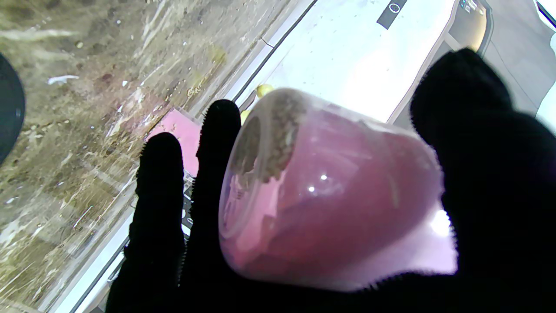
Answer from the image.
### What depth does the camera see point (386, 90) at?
Estimated at 572 mm.

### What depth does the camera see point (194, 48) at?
Estimated at 216 mm.

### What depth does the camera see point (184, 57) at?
Estimated at 211 mm.

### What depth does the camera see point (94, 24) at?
Estimated at 106 mm.

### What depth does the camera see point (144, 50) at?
Estimated at 153 mm.

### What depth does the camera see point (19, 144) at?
Estimated at 112 mm.

